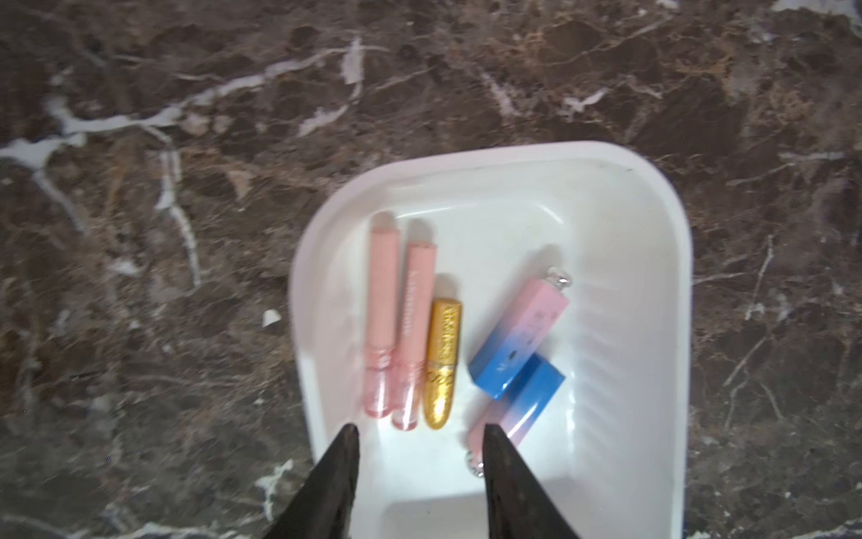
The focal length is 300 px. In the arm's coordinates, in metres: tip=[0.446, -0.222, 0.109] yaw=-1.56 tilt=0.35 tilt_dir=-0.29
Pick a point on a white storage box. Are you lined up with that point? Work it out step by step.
White storage box: at (513, 156)
Going straight down, the gripper lands at: (406, 344)
Offset right in the picture ≈ 0.038 m
Offset up in the picture ≈ 0.087 m
Picture right, in the arm's axes = (cos(yaw), sin(yaw)) = (cos(-1.56), sin(-1.56)) = (0.011, -1.000)
Picture up, in the arm's axes = (-sin(yaw), cos(yaw)) = (1.000, 0.011)
Move = offset right · picture right + offset up · picture up = 0.038 · (0.011, -1.000) + 0.087 · (1.000, 0.011) = (0.087, -0.037) m
Goal = tip + move = (0.446, -0.222) + (0.087, -0.037) = (0.533, -0.259) m
Length of the move = √(0.087² + (-0.037)²) = 0.095 m
Lined up (within 0.02 m)? 0.095 ≥ 0.02, so no
